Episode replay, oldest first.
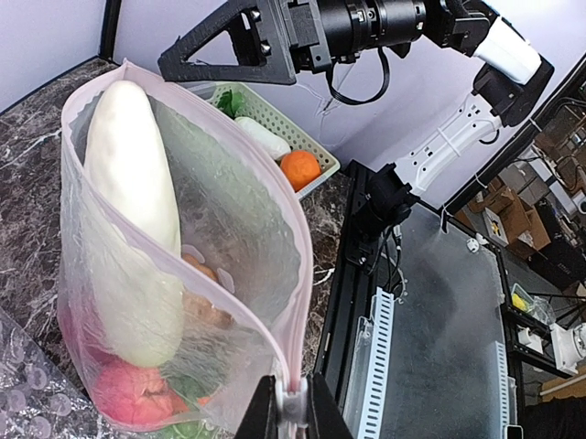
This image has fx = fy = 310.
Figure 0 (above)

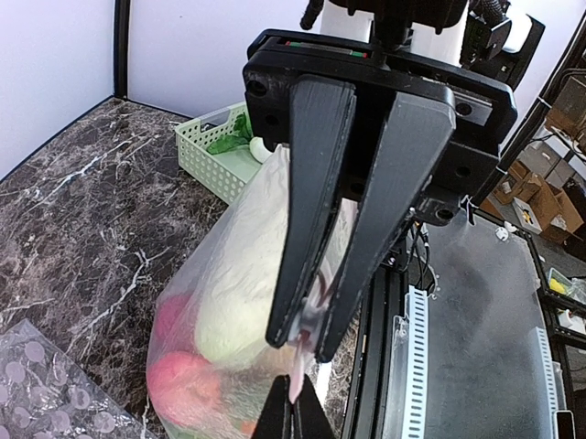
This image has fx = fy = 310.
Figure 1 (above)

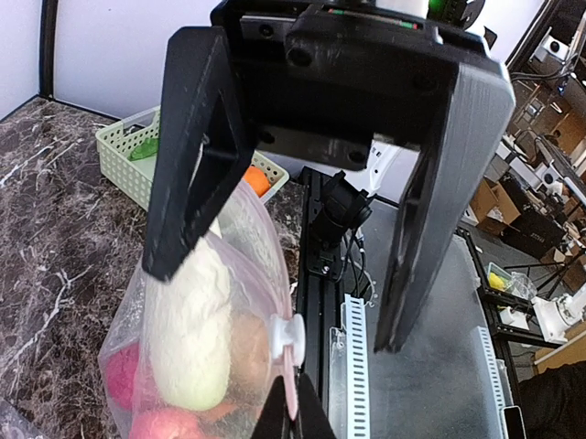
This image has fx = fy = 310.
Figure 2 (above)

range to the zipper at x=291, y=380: 78 mm.
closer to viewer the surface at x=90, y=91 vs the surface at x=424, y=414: The surface at x=424, y=414.
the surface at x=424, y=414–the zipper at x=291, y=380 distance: 487 mm.
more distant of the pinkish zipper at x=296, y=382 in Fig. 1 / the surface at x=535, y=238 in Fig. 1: The surface at x=535, y=238 in Fig. 1.
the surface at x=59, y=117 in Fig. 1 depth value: 567 mm.
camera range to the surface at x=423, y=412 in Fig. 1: 364 mm.
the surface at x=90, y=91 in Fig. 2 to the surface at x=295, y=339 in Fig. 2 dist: 804 mm.
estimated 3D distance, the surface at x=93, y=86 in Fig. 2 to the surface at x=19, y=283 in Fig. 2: 522 mm.
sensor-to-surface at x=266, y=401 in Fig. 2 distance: 74 mm.
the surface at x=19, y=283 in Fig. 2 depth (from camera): 314 mm.
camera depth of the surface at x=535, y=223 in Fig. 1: 2375 mm.
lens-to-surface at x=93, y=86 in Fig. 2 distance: 617 mm.
